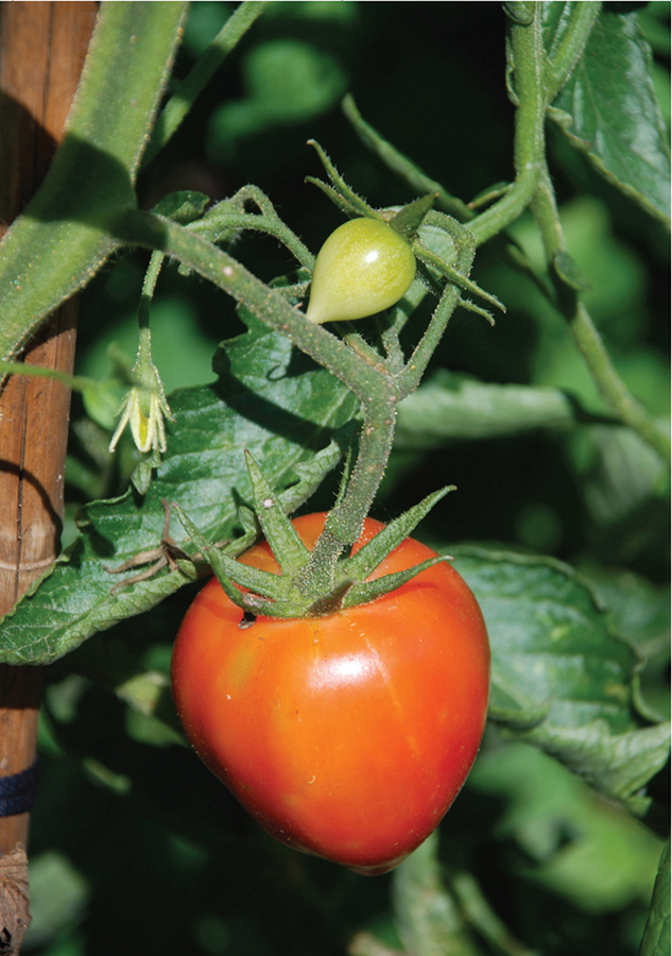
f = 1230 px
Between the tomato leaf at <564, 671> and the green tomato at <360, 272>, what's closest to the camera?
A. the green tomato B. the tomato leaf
A
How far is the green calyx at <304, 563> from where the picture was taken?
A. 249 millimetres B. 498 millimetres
A
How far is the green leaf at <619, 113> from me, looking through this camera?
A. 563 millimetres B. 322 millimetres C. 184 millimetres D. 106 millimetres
B
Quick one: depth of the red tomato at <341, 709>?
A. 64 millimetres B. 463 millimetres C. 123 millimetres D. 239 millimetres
D
